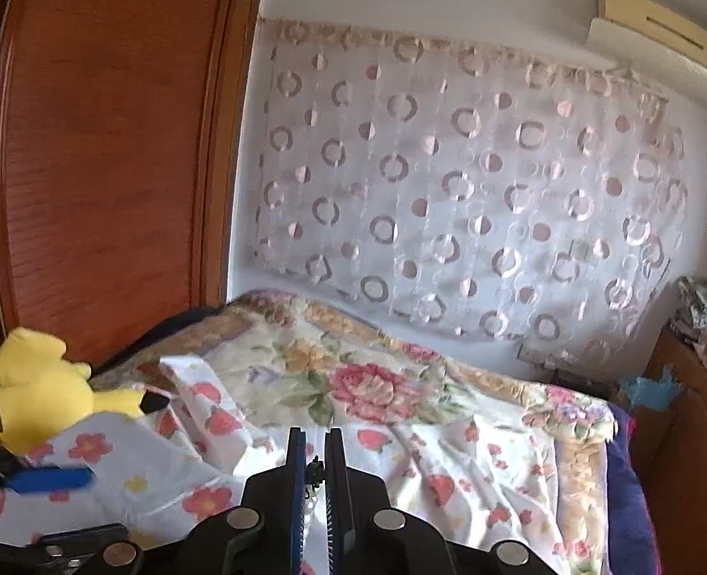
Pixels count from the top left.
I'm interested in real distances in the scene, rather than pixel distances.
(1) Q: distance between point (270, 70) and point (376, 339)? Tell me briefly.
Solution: Best guess: 1.63 m.
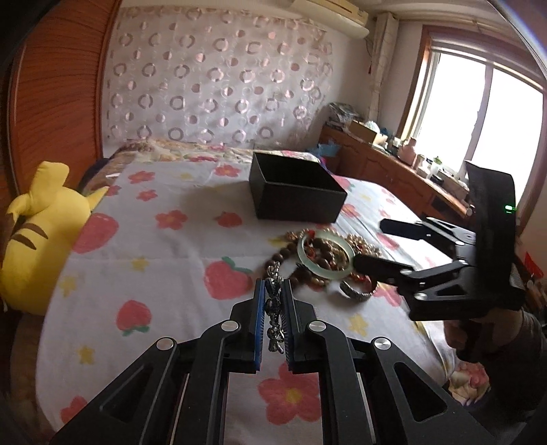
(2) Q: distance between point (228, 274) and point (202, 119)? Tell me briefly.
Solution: Best guess: 2.03 m.
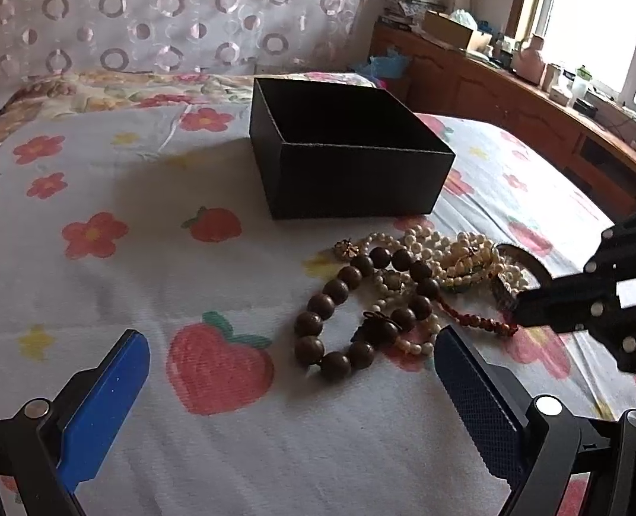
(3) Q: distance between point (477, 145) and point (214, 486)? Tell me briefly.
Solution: Best guess: 0.46 m.
